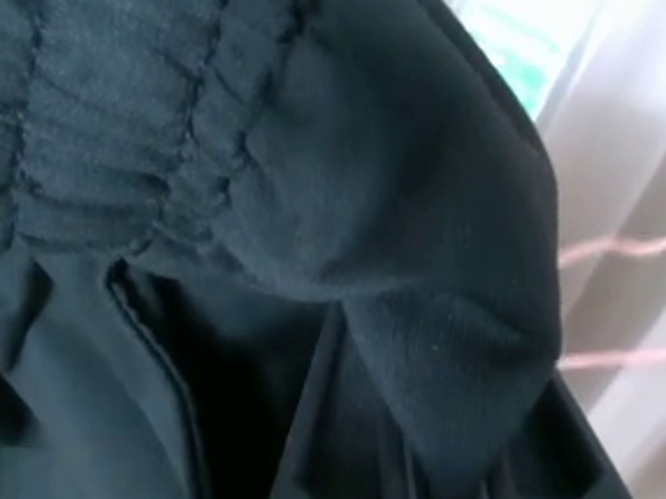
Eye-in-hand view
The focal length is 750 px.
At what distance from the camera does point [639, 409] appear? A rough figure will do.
691 millimetres

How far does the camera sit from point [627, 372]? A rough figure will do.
647 millimetres

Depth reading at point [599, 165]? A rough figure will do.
612 millimetres

